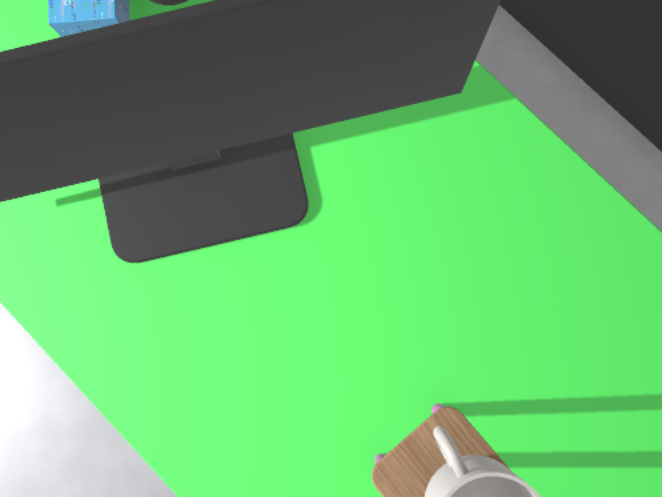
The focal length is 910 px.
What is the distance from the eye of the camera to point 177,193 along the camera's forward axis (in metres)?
0.983

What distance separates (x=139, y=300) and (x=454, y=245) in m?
0.346

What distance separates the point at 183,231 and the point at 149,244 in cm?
3.9

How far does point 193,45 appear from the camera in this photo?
0.606 meters

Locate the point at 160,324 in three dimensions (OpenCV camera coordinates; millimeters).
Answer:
(-184, 82, 978)

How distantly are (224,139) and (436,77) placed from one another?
0.687 ft

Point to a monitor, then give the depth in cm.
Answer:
(159, 103), 71.1 cm

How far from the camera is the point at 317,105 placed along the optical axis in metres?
0.828

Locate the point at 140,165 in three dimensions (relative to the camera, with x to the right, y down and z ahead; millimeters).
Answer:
(-189, -82, 893)

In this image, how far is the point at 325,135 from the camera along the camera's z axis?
3.268ft

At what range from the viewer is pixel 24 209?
0.995 metres

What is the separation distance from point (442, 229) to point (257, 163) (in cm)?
21.3

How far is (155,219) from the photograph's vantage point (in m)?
0.980

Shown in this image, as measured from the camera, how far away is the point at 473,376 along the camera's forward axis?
0.965m

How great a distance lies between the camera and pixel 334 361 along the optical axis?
97.0cm
